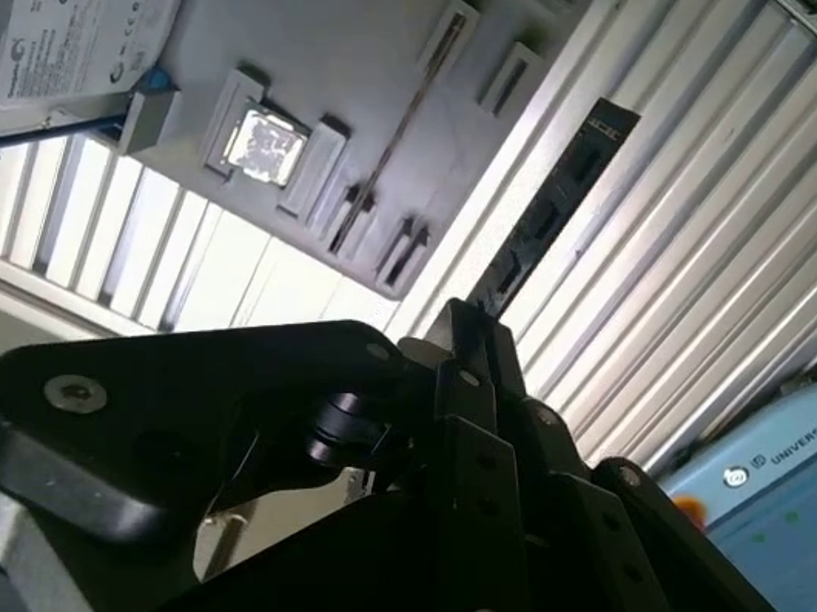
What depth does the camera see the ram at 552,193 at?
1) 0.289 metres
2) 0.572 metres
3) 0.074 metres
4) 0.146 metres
4) 0.146 metres

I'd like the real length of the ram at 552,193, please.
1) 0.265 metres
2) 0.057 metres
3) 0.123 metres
2) 0.057 metres

